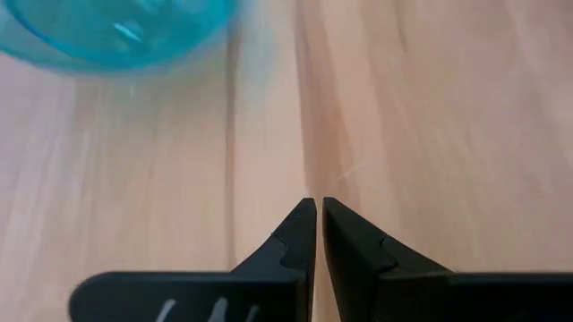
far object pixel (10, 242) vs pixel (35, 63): pixel (35, 63)
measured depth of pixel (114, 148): 20 centimeters
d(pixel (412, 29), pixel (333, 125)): 9 centimeters
